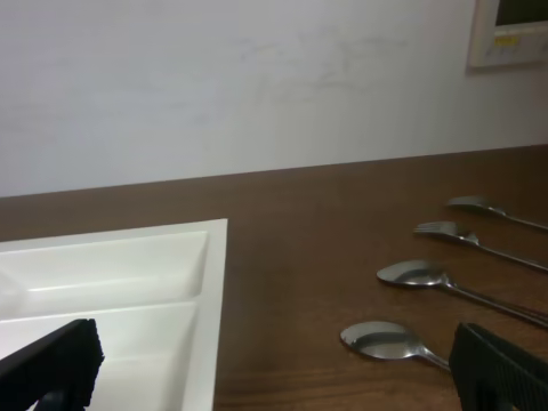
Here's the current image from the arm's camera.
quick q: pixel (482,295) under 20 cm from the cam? No
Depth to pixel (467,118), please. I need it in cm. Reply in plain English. Looking through the camera, pixel (467,118) is about 61.5 cm away.
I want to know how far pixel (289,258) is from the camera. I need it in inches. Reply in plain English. Pixel (289,258) has a depth from the camera of 16.4 in.
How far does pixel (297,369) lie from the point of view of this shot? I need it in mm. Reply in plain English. Along the camera's viewing axis, pixel (297,369) is 292 mm out.
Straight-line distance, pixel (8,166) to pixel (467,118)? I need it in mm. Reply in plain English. The vector from pixel (8,166) to pixel (467,118) has a length of 765 mm.
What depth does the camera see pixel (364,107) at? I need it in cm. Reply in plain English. Measured from the camera, pixel (364,107) is 59.7 cm away.
